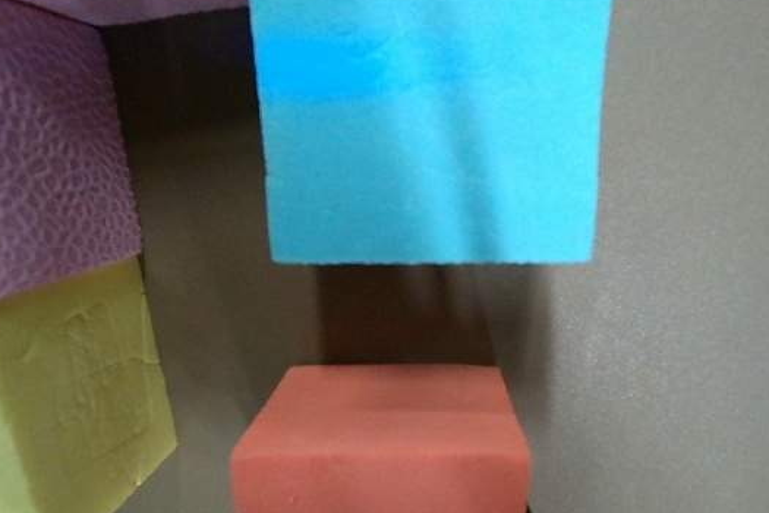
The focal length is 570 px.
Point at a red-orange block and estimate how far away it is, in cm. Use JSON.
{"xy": [380, 504], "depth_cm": 11.6}
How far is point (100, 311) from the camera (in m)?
0.145
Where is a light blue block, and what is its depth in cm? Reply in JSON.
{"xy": [429, 101], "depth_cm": 9.3}
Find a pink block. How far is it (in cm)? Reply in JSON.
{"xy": [34, 147], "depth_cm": 12.0}
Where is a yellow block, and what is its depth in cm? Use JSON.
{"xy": [49, 424], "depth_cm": 12.4}
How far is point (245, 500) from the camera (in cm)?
11.5
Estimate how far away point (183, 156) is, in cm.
15.6
